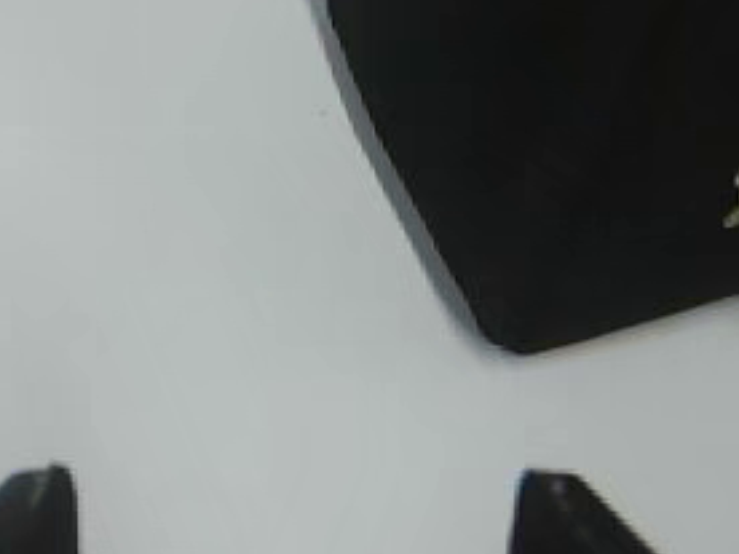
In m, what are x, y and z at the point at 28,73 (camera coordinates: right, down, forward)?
(-0.114, -0.068, 0.431)

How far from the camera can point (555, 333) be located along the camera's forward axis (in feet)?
1.251

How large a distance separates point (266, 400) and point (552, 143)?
0.112 m

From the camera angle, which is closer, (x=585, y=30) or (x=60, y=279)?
(x=585, y=30)

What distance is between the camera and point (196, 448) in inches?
14.57

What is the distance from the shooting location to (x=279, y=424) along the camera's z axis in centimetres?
37.7

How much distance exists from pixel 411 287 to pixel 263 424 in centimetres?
6.4

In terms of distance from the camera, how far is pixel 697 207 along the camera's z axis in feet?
1.152

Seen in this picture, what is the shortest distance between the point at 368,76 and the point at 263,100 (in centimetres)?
4.0

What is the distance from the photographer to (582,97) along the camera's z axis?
321 mm

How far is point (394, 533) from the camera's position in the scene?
36.4cm

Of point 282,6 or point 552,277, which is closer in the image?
point 552,277

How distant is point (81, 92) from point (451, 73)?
13.5 centimetres

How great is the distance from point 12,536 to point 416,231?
1.045 ft

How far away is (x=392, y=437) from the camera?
0.378 m

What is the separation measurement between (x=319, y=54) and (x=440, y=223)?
0.295 ft

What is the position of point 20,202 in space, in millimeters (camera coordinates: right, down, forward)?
(-110, -23, 405)

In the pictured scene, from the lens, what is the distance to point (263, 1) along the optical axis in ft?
1.498

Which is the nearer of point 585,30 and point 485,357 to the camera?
point 585,30

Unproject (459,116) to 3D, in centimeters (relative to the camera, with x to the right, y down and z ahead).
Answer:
(2.5, -4.5, 36.6)

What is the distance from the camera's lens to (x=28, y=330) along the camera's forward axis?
1.255 feet
